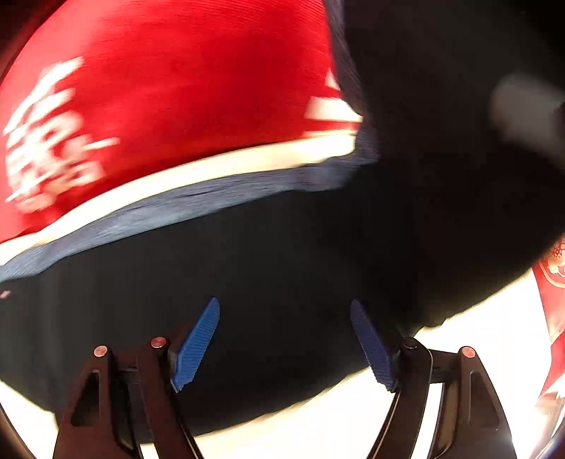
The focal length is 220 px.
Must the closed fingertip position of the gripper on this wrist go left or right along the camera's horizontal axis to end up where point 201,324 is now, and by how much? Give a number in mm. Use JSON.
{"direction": "left", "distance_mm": 36}

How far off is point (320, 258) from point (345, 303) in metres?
0.037

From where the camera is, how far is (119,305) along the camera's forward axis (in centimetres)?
13.5

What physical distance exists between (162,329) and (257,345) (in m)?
0.072

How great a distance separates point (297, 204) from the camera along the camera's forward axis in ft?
0.559

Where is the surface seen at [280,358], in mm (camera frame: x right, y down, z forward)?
(-1, 79, 129)

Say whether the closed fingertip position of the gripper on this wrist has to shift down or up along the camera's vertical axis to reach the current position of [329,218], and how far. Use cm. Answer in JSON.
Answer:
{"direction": "up", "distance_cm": 5.1}

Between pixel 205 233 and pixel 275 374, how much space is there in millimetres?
113

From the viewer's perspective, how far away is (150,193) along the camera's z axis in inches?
6.35

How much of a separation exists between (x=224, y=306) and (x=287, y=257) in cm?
5.6

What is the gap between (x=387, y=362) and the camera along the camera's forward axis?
0.205 feet

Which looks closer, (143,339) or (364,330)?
(364,330)

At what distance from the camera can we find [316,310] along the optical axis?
0.141 metres

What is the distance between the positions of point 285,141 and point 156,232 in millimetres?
148

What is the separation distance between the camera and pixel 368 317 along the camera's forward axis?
0.087 meters

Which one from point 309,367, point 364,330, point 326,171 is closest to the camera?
point 364,330

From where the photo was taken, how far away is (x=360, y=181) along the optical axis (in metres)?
0.181

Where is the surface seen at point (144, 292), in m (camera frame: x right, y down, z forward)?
(-0.107, 0.041, 0.141)

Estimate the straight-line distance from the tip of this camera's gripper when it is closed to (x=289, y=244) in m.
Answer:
0.042

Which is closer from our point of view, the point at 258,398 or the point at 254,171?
the point at 258,398

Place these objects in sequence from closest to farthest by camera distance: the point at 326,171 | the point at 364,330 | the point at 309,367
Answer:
1. the point at 364,330
2. the point at 309,367
3. the point at 326,171

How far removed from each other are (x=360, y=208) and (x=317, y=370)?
129 millimetres

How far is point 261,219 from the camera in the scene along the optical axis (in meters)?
0.164

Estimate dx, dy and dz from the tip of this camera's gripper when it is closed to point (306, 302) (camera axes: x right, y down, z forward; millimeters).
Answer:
(16, 8, 12)

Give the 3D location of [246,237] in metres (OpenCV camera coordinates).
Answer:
(-0.027, -0.002, 0.158)

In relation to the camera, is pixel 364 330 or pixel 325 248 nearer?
pixel 364 330

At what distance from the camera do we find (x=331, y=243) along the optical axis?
0.160 m
